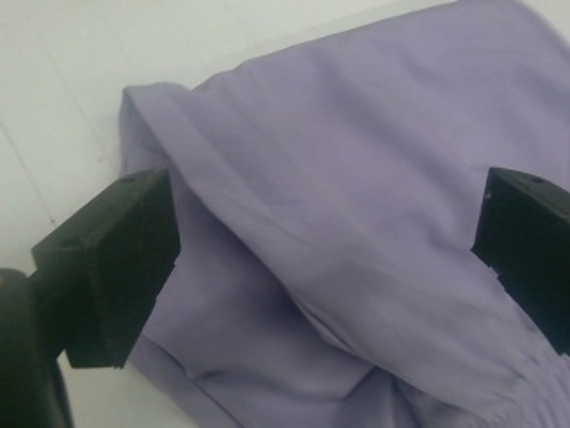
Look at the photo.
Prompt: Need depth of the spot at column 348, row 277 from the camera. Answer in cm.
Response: 12.0 centimetres

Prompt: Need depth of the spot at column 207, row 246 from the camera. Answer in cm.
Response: 14.5 centimetres

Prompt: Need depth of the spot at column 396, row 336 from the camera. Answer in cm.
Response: 11.1 centimetres

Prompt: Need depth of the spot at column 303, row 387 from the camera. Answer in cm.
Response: 13.0 centimetres

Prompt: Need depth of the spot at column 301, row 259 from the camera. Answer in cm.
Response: 12.0 centimetres

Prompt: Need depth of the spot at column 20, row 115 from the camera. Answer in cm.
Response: 17.3 centimetres

